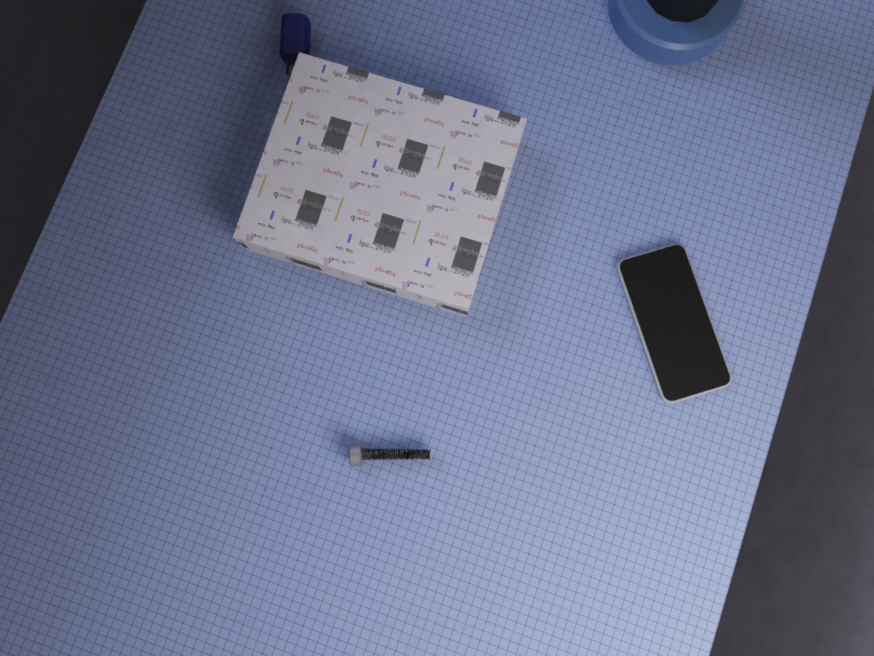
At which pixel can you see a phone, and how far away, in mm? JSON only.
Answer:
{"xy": [672, 323], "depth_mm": 625}

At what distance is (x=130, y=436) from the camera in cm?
61.9

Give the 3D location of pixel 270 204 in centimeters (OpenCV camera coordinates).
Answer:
(-15.3, -11.3, 59.8)

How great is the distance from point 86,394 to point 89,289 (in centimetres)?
10.2

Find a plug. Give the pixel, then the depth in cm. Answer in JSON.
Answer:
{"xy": [294, 38], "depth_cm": 64.4}

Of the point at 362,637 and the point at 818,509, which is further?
the point at 818,509

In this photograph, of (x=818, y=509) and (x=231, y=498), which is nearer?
(x=231, y=498)

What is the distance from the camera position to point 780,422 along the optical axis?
1.185 metres

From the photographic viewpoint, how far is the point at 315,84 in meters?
0.613

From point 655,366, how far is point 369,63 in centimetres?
41.7

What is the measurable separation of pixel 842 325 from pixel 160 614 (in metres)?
1.096

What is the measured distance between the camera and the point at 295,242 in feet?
1.946

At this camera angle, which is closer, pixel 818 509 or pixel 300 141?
pixel 300 141

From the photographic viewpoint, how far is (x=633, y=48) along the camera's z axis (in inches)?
26.04

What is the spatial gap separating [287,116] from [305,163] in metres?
0.049

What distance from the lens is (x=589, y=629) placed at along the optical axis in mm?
596

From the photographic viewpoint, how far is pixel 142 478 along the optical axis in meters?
0.613

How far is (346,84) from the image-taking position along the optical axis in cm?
61.3

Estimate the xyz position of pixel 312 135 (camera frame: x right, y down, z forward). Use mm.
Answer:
(-116, -179, 607)
